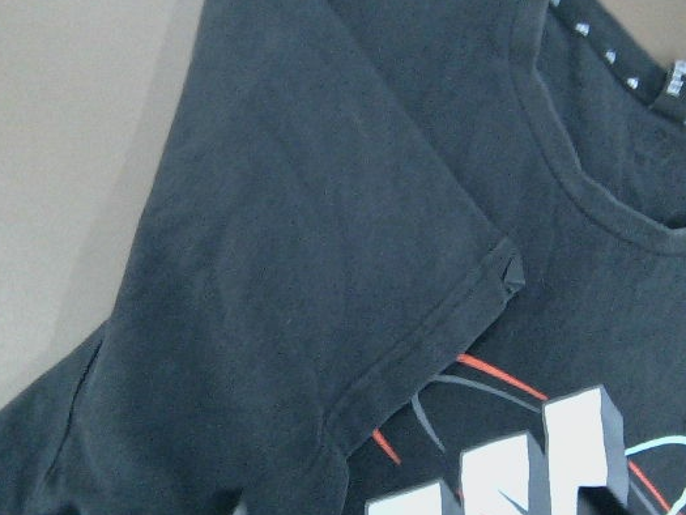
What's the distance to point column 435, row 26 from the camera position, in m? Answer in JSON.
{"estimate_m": 0.300}
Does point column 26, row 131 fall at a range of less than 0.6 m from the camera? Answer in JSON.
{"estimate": true}
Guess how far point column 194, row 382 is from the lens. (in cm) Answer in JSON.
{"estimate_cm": 24.6}
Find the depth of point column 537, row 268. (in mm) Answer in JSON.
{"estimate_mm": 306}
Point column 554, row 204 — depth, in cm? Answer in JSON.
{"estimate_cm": 31.0}
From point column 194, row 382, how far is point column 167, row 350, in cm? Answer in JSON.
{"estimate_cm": 1.6}
